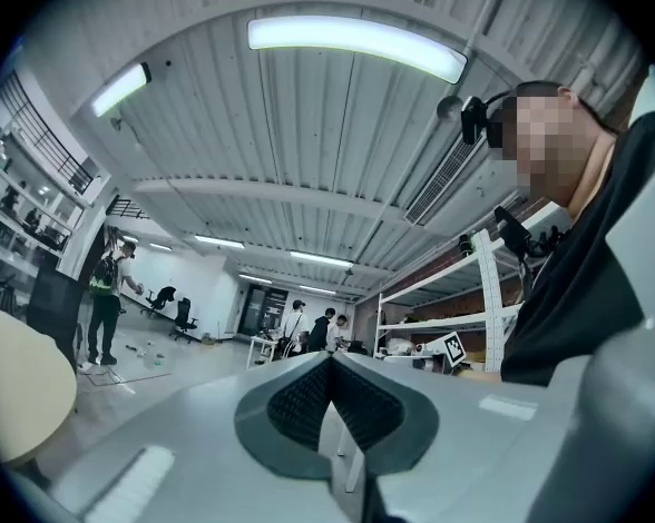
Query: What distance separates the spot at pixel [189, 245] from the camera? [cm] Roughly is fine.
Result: That's 431 centimetres.
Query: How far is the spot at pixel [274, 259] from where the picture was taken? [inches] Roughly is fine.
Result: Somewhere near 179 inches.
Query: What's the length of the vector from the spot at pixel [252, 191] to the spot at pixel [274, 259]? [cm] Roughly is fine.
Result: About 267 centimetres.
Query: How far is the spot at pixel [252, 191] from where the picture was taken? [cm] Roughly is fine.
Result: It's roughly 207 centimetres from the lens.
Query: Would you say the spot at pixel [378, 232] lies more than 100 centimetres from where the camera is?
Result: yes
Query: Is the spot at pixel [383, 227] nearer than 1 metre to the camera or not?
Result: no
